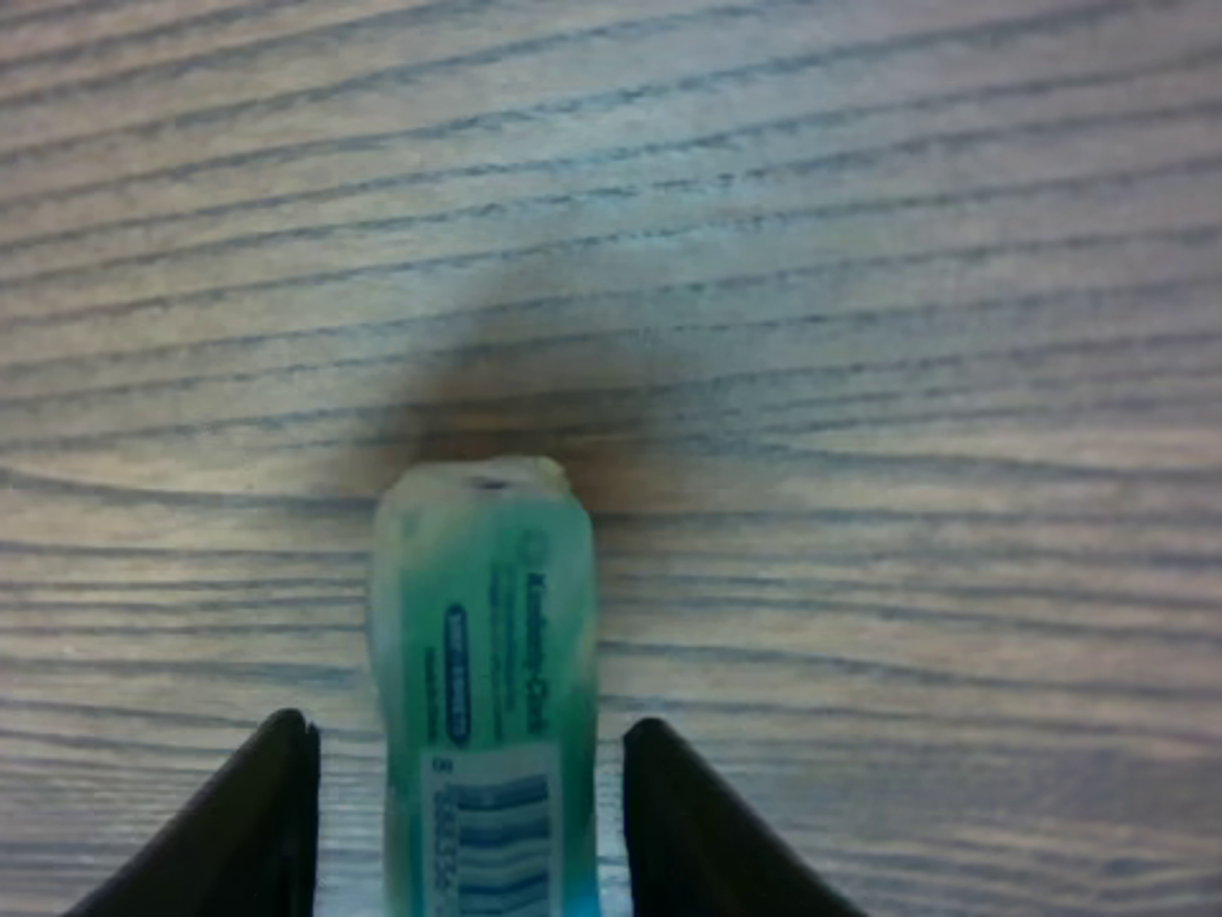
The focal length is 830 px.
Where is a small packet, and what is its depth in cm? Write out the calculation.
Position in the image: (482, 551)
Edge pixels: (381, 691), (595, 686)
Size in the image = √((595 - 381)² + (691 - 686)²) = 214 px
Real size ≈ 2.1 cm
Distance = focal length × real size / size in the image = 830 × 2.1 / 214 = 8.1 cm
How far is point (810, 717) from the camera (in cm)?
14.0
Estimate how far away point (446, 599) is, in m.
0.078
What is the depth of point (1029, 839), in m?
0.138
